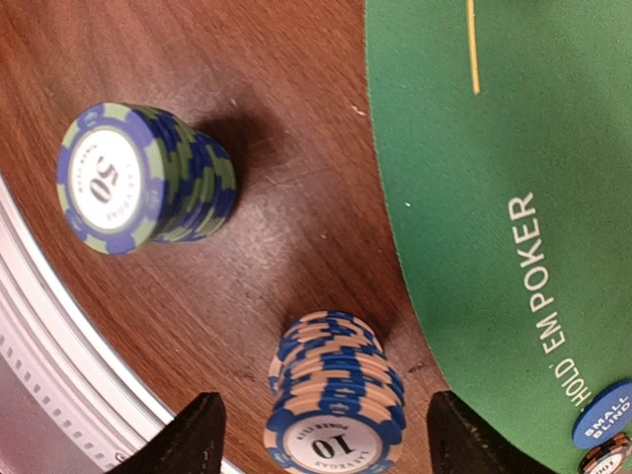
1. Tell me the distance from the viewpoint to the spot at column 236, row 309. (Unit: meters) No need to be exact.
0.13 meters
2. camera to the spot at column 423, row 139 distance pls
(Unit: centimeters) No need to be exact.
10 centimeters
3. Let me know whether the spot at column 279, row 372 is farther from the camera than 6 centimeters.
Yep
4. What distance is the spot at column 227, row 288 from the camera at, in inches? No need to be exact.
5 inches
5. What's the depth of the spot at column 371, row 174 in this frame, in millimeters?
108 millimeters
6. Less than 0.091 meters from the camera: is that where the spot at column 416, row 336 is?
Nope
